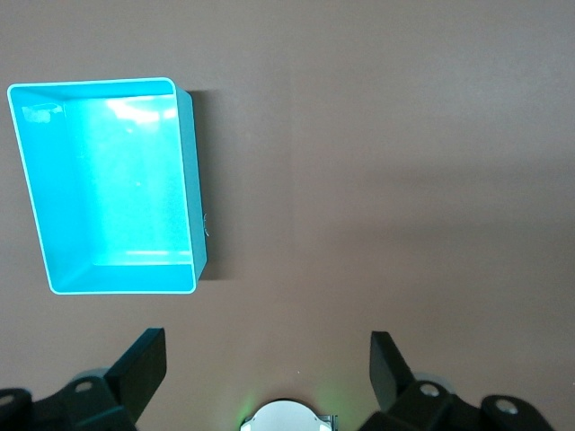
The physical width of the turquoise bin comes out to 0.258 meters.
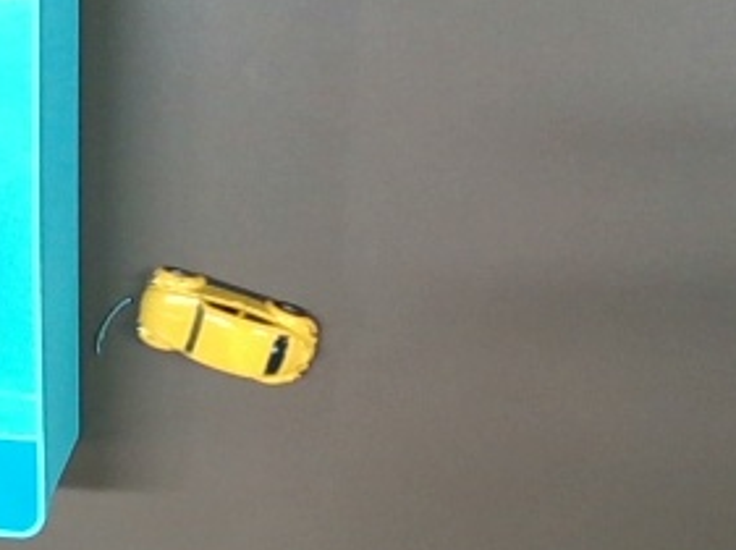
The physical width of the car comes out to 0.049 meters.
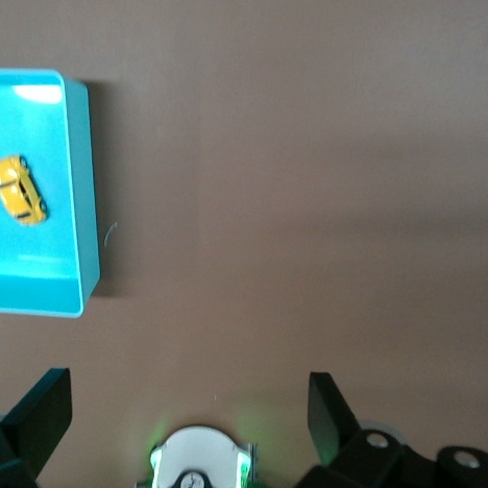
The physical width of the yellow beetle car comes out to 0.049 meters.
